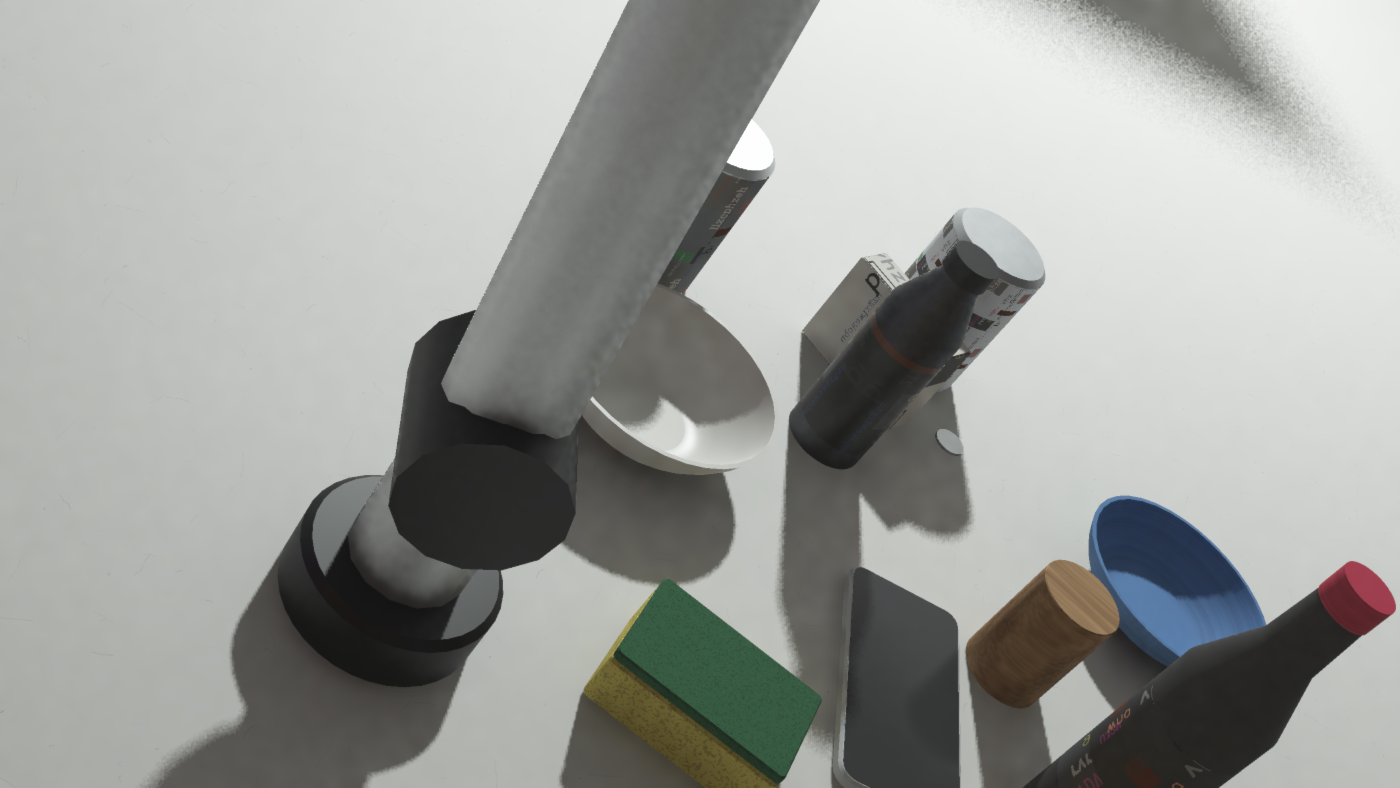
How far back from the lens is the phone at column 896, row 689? approximately 0.904 m
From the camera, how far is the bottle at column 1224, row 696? approximately 0.801 m
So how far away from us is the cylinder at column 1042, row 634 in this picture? approximately 0.926 m
